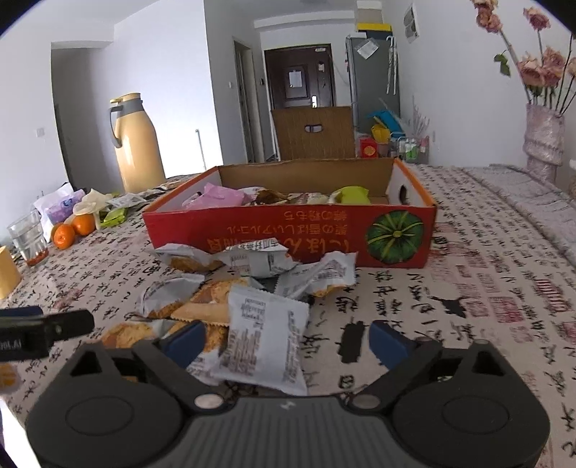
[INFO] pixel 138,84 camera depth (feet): 8
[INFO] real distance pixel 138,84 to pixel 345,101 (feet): 11
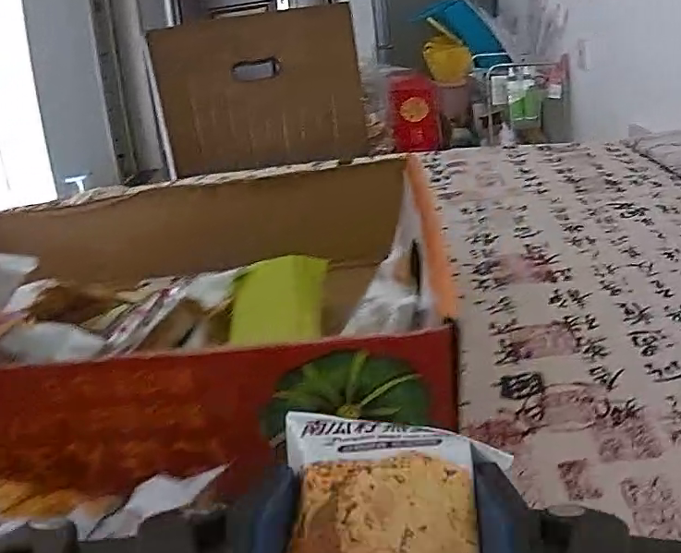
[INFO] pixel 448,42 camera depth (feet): 9
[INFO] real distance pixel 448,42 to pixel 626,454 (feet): 9
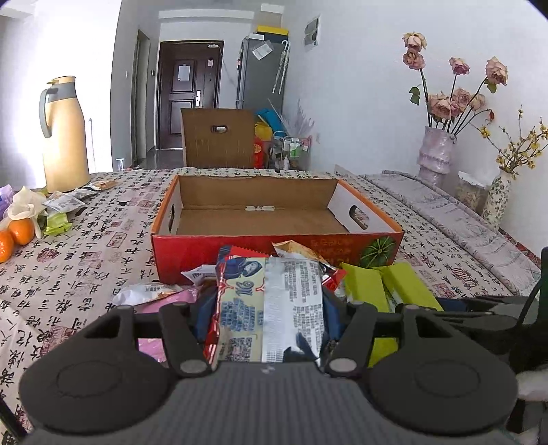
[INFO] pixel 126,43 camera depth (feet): 7
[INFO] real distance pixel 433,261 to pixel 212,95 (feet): 16
